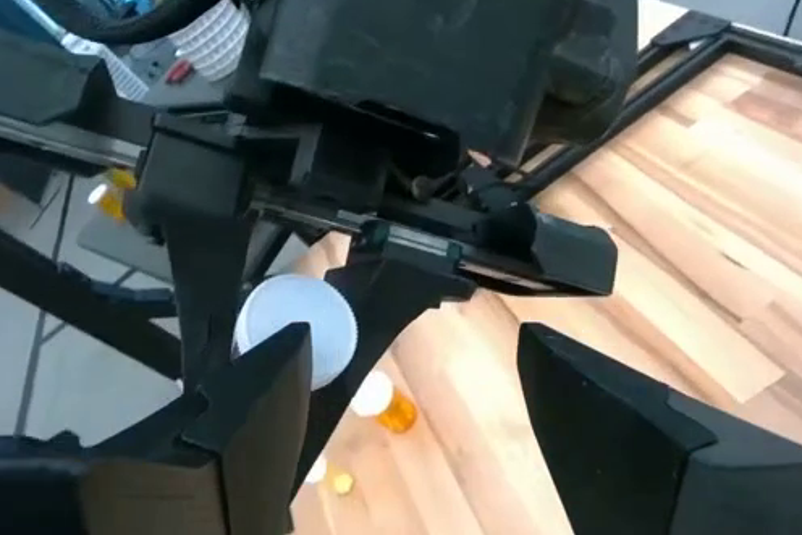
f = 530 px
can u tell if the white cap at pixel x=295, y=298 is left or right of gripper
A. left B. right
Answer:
A. left
